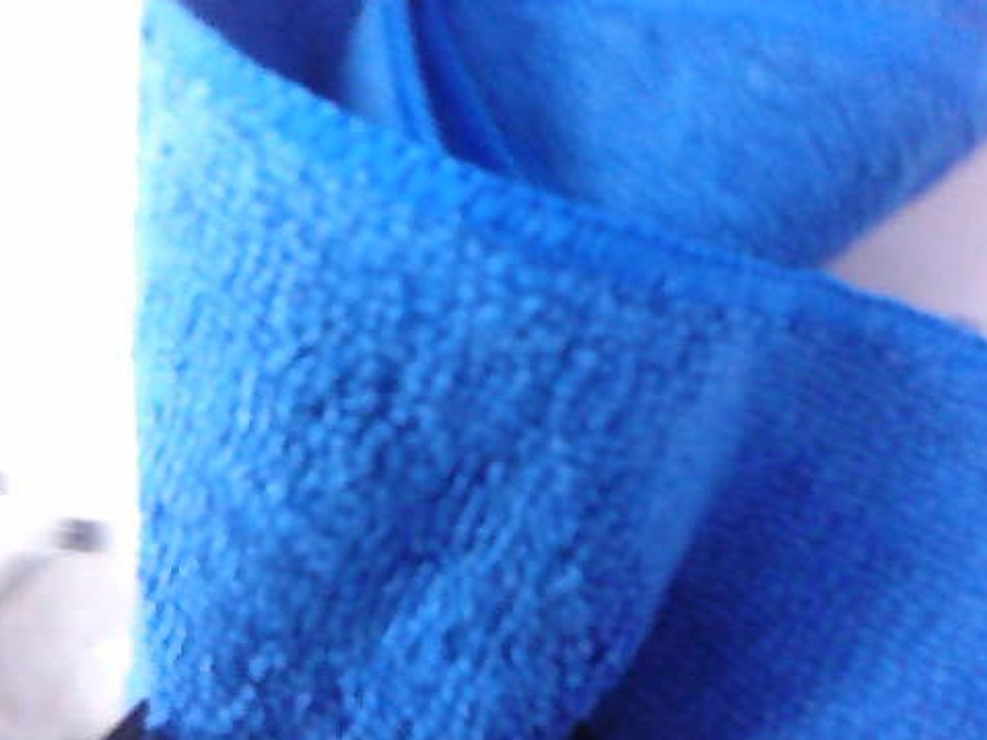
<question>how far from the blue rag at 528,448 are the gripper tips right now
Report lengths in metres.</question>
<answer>Approximately 0.033 metres.</answer>
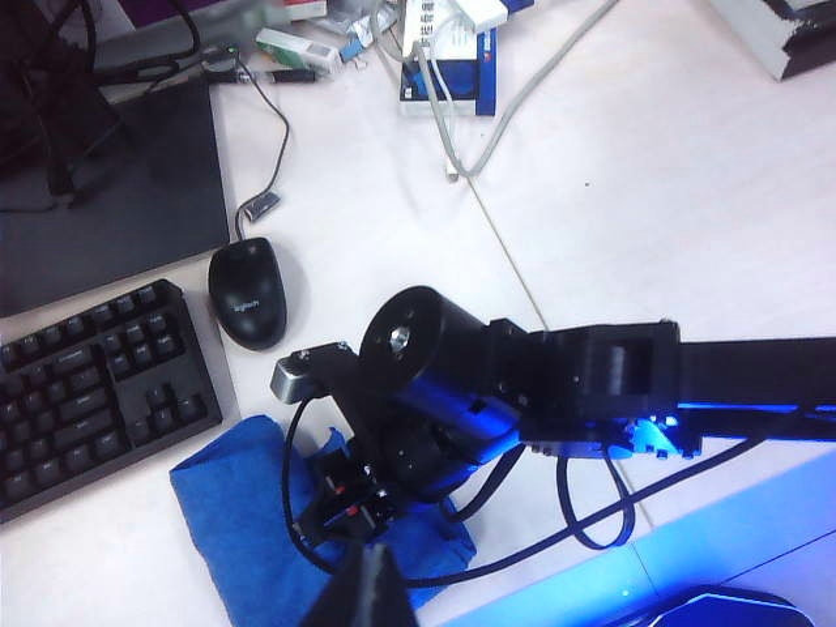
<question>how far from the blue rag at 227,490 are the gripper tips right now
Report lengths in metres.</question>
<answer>Approximately 0.387 metres.</answer>
